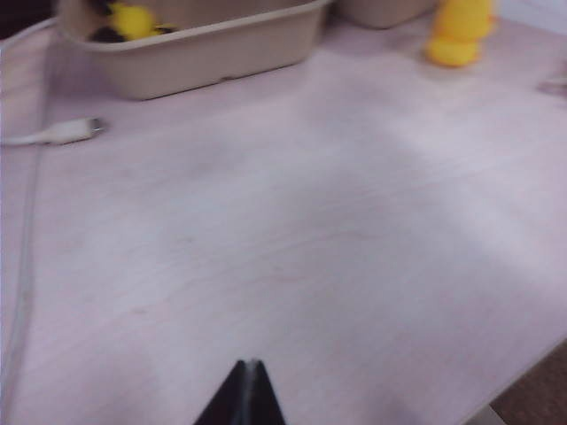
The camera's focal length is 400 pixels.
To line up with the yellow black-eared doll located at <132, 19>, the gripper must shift left.
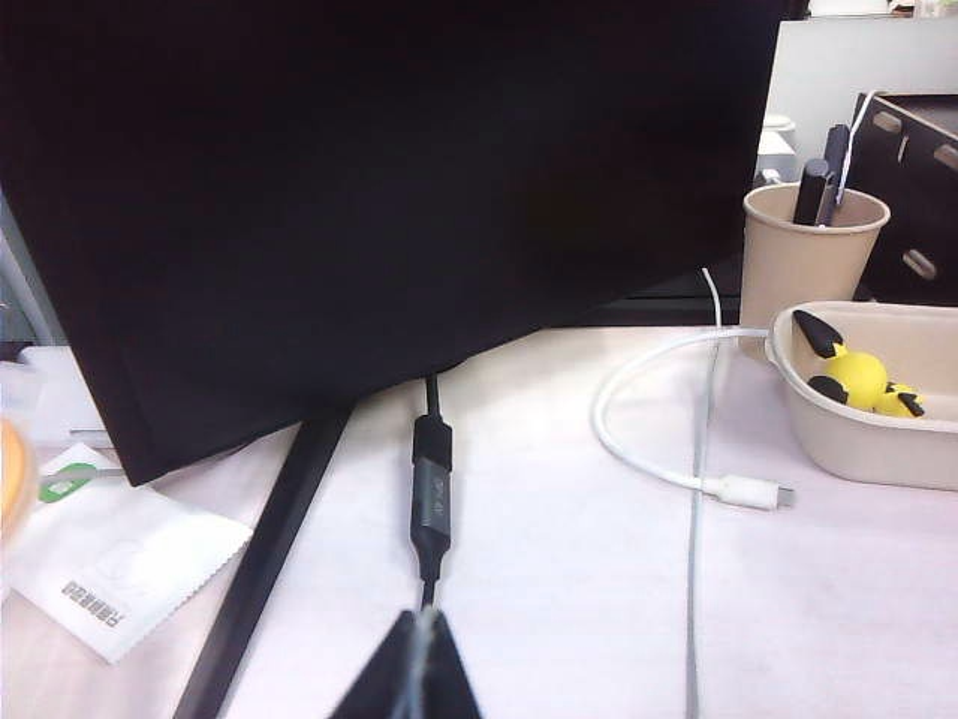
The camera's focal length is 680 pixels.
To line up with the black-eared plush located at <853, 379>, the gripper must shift right.
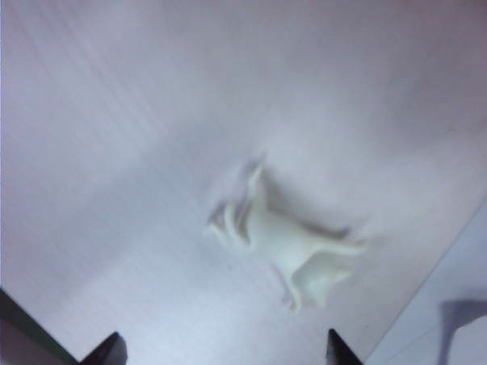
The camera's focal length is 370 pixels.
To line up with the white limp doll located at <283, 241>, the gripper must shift right.
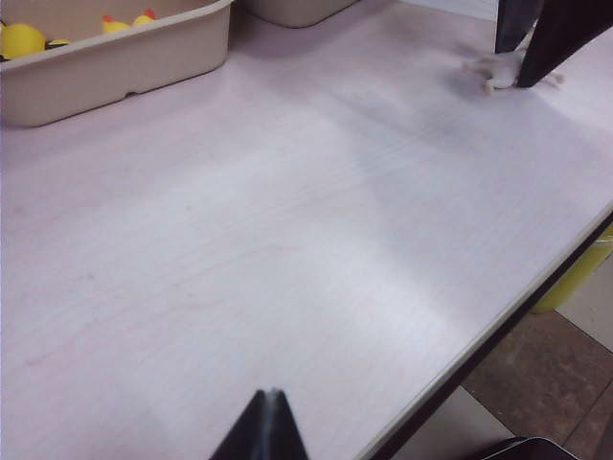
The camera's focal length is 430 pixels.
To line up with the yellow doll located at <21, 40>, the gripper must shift left.
